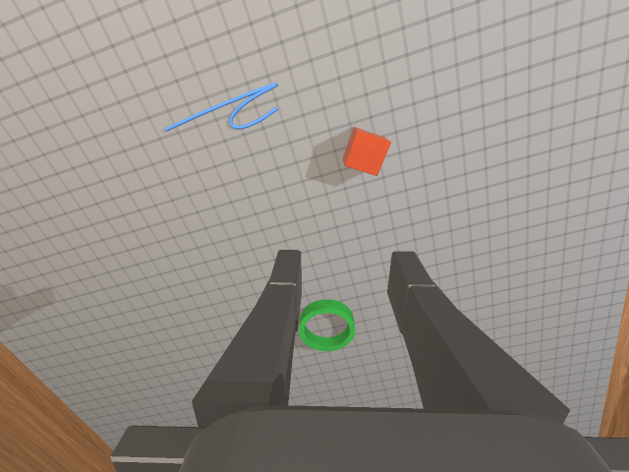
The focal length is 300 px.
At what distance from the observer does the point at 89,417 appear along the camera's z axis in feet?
2.112

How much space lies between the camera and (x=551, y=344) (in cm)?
53.1

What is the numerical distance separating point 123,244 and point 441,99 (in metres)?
0.487

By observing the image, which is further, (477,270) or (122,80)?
(477,270)

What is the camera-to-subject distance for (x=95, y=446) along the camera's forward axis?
1897 millimetres

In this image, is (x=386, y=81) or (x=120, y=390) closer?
(x=386, y=81)

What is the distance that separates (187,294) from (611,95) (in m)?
0.638

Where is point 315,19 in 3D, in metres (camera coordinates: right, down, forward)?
(0.002, -0.236, 0.324)

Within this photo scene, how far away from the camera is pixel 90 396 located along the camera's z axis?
0.613 meters

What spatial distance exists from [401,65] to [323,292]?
1.096 feet

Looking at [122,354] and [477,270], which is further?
[122,354]

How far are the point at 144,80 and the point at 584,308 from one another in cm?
73.1

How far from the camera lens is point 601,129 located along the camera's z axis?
0.370 meters

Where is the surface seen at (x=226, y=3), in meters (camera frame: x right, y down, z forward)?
(-0.094, -0.249, 0.319)

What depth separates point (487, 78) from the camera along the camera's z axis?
0.347 m

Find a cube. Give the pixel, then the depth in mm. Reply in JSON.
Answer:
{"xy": [366, 151], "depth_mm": 345}

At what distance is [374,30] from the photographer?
0.328 m

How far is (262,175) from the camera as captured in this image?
402 millimetres
